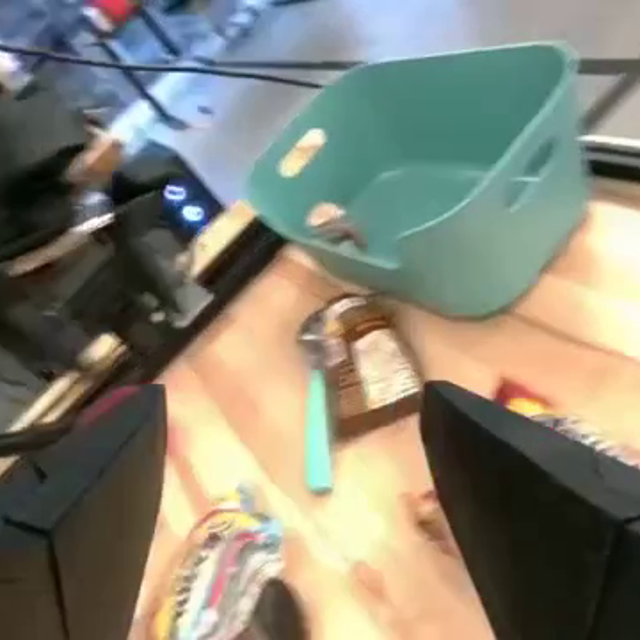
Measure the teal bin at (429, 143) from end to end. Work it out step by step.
Real size ≈ 27.8 cm
Edges: (252, 204), (583, 172)
Size in pixels = √((583 − 252)² + (204 − 172)²) = 333 px
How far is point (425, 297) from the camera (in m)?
0.438
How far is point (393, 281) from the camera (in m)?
0.445
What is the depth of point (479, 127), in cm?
52.8
